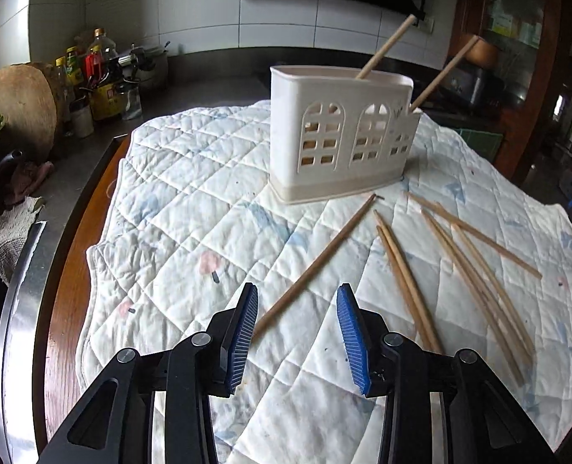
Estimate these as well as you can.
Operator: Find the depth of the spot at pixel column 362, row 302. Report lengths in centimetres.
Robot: 20.6 centimetres
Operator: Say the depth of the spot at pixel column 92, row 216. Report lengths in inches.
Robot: 11.1 inches
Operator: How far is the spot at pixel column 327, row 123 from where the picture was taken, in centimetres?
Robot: 23.1 centimetres
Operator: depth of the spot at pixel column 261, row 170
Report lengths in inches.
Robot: 13.3 inches
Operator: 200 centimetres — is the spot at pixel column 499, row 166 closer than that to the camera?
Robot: yep
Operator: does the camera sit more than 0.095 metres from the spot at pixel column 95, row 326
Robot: yep
